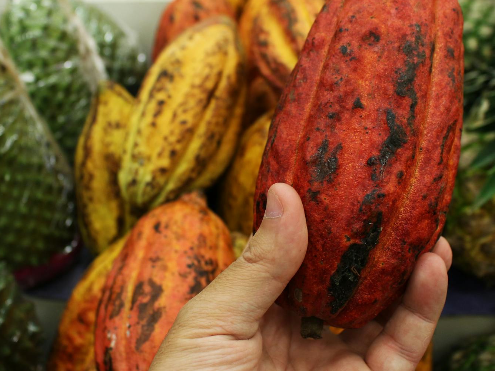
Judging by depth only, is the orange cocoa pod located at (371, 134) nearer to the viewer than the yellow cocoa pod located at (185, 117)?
yes

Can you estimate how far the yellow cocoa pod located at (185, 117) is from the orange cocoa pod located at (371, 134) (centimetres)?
Just about 18.7 centimetres.

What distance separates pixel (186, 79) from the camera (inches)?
About 19.1 inches.

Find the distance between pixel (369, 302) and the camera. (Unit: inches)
It's roughly 13.6 inches from the lens.

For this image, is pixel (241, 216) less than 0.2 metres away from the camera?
no

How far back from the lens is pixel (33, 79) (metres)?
Pixel (33, 79) sits about 0.608 metres away.

